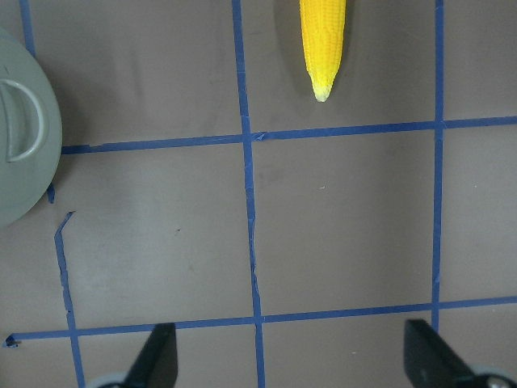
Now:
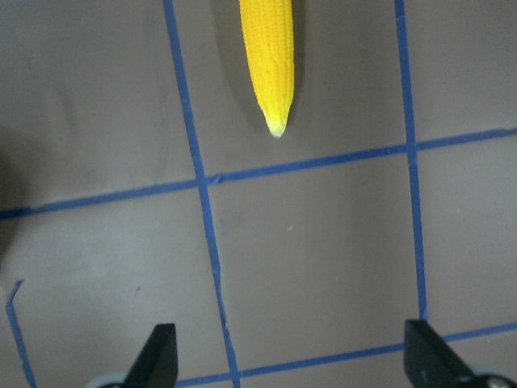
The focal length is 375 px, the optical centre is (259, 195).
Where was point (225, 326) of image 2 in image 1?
[254, 272]
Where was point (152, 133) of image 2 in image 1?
[207, 89]
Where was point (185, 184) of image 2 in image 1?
[231, 138]
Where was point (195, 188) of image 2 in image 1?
[240, 143]
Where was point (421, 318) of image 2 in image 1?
[431, 284]
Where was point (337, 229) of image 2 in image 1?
[363, 194]
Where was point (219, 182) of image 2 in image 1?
[262, 139]
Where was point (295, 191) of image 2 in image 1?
[329, 154]
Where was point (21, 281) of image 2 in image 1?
[72, 212]
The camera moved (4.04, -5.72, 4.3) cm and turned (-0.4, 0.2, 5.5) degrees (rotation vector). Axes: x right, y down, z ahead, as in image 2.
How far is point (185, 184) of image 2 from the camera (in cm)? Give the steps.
Match in image 1: (231, 138)
Lens distortion: small
With the camera's turn undone = (231, 138) rotated by (0.4, -0.2, -5.5) degrees = (224, 138)
Disparity in y = 138 - 184 = -46 px
Pixels from centre = 138 - 195 = -57 px
Depth = (focal length · move down - pixels from centre · move ahead) / disparity = (375 · (-5.72) - (-57) · 4.3) / (-46) = (-2145 - (-245.1)) / (-46) = -1899.9 / (-46) = 41.3 cm
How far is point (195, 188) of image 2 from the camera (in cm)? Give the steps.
Match in image 1: (240, 143)
Lens distortion: small
With the camera's turn undone = (240, 143) rotated by (0.4, -0.2, -5.5) degrees = (234, 142)
Disparity in y = 142 - 188 = -46 px
Pixels from centre = 142 - 195 = -53 px
Depth = (focal length · move down - pixels from centre · move ahead) / disparity = (375 · (-5.72) - (-53) · 4.3) / (-46) = (-2145 - (-227.9)) / (-46) = -1917.1 / (-46) = 41.7 cm
